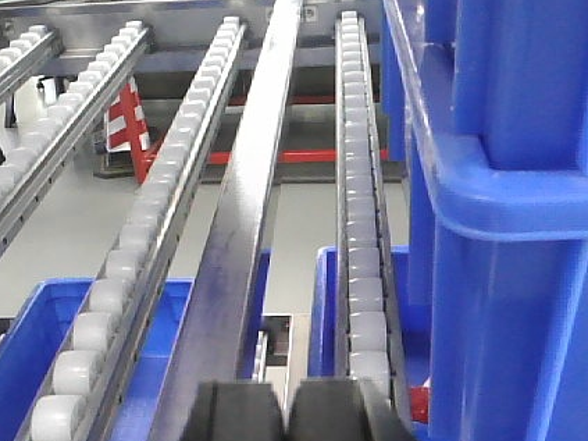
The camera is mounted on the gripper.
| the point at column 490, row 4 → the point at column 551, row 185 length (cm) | 6 |
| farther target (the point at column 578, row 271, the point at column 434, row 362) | point at column 434, row 362 |
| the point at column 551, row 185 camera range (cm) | 21 |
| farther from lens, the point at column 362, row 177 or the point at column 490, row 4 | point at column 362, row 177 |
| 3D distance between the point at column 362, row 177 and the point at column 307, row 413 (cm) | 51 |
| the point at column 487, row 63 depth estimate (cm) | 23 |
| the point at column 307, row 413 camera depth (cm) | 10 |
